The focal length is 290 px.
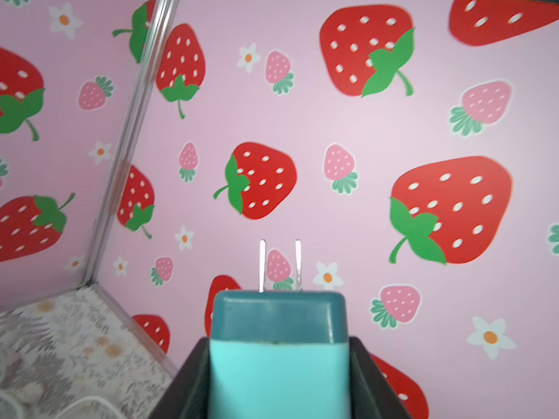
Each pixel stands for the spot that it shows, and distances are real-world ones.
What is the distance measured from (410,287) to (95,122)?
2.669ft

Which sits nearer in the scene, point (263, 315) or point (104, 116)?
point (263, 315)

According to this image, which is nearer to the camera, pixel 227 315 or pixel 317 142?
pixel 227 315

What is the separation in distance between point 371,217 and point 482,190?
0.596 ft

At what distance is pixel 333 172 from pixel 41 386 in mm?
716

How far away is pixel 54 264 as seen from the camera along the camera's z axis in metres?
0.826

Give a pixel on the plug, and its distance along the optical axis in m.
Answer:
[276,390], 0.083 m

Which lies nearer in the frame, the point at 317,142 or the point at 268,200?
the point at 317,142

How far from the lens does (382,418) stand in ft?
0.222

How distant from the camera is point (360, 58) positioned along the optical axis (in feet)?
1.784

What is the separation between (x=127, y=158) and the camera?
2.728 ft

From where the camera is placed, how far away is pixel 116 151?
32.25 inches

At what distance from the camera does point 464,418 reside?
50.2cm

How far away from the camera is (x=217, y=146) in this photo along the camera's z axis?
2.315ft

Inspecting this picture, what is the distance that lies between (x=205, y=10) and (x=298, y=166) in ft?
1.483

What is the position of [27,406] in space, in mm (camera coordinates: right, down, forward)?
(-474, 345, 566)

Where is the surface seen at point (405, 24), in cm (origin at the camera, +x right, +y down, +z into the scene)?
(23.0, -31.7, 50.7)

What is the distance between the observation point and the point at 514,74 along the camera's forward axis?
442mm
